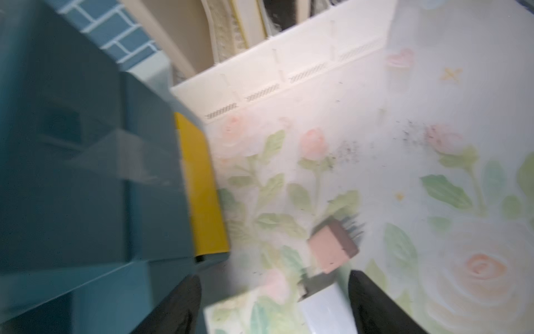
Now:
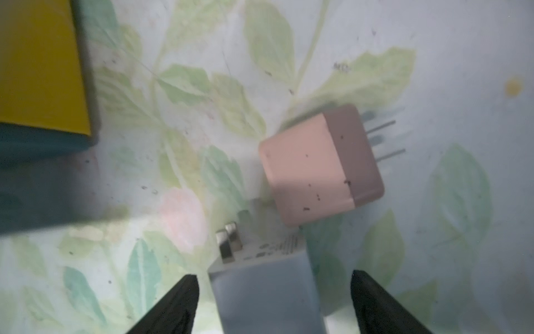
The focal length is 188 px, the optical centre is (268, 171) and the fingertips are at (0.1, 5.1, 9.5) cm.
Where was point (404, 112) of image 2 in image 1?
[360, 214]
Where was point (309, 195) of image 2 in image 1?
[331, 257]
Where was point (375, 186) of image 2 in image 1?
[354, 249]
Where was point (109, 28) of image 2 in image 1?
[232, 204]
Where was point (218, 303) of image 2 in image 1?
[306, 316]
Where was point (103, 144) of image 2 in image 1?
[233, 255]
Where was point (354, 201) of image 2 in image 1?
[348, 256]
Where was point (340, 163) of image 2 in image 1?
[338, 242]
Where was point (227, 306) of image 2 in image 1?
[310, 318]
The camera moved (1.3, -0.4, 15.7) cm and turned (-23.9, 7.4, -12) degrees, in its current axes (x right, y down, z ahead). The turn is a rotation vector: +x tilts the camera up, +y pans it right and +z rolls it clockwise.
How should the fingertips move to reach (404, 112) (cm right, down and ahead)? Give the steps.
Same point in image 1: (360, 214)
Lens distortion: small
Without the rotation = (360, 214) rotated by (23.9, -7.4, 12) degrees = (328, 149)
Shift in x = 328 - 404 = -76 px
Pixels from centre = 328 - 268 = 60 px
Depth = (focal length * move right - pixels from centre * move ahead) / shift = (188 * 1.3 - 60 * 15.7) / (-76) = (244.4 - 942) / (-76) = -697.6 / (-76) = 9.2 cm
Right of the camera ~ 6.7 cm
Down from the camera ~ -2.7 cm
Offset = (right, down, depth) - fingertips = (6.7, -2.7, 9.2) - (0.1, 5.1, 9.5) = (6.6, -7.8, -0.3) cm
Between the fingers? no
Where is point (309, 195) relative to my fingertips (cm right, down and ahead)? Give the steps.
Same point in image 1: (331, 257)
Lens distortion: small, but non-square pixels can throw off triangulation
Estimated depth ~ 8.1 cm
Right of the camera = (x - centre x) * depth / focal length = (309 - 268) * 8.1 / 188 = 1.8 cm
Down from the camera = (y - centre y) * depth / focal length = (195 - 171) * 8.1 / 188 = 1.0 cm
Offset = (right, down, depth) - fingertips = (1.8, 1.0, 8.1) - (0.1, 5.1, 9.5) = (1.7, -4.1, -1.4) cm
Between the fingers? no
